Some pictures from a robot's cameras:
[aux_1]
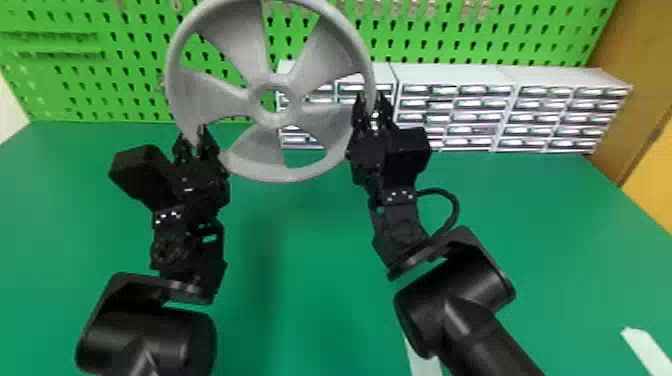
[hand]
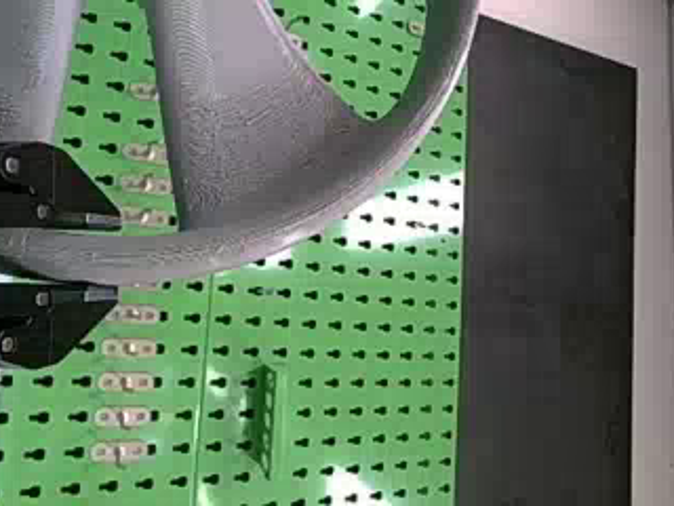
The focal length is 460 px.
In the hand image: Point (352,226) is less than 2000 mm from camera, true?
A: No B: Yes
B
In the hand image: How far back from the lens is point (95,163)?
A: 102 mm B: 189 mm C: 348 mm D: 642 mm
D
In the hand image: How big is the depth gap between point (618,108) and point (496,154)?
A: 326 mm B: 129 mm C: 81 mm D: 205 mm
D
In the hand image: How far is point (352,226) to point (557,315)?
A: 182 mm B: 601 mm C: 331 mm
B
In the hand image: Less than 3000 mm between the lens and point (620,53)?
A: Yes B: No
A
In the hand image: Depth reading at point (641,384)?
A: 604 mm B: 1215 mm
B
